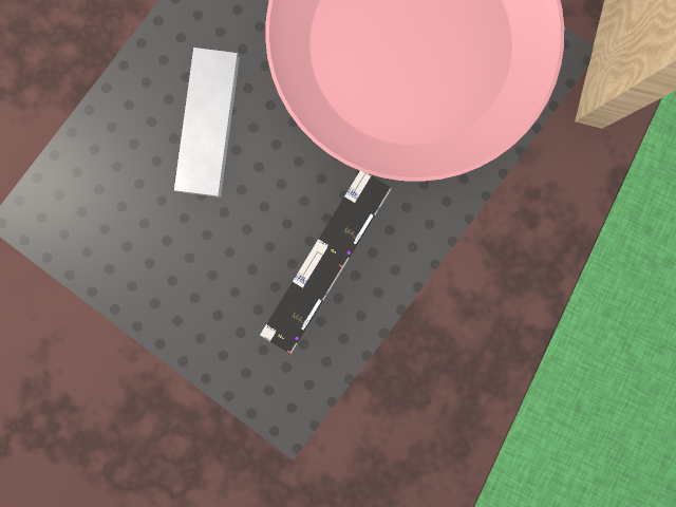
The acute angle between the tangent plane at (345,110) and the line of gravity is 90 deg.
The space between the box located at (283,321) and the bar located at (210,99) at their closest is 7.5 cm.
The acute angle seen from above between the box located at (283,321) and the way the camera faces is 32 deg.
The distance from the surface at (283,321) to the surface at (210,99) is 16.0 cm.
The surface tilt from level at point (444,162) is 33 deg.
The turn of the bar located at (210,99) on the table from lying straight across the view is 83 deg.
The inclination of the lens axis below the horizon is 89 deg.
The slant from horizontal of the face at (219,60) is 0 deg.
